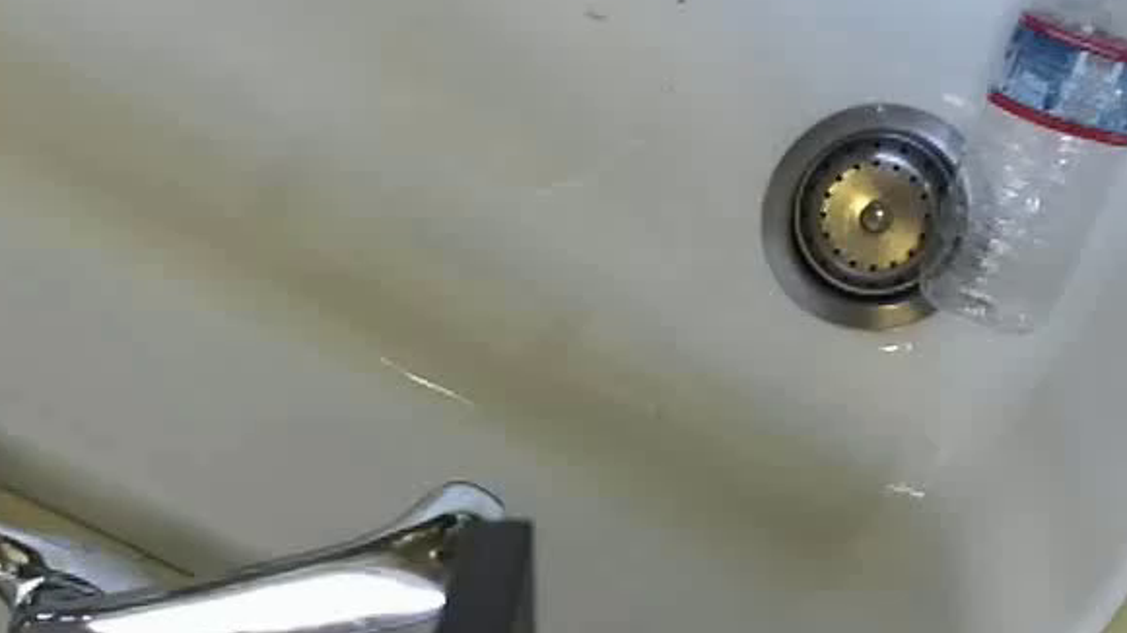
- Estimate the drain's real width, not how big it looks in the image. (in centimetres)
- Just about 8.5 centimeters.
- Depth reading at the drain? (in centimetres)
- It's roughly 69.5 centimeters from the lens.
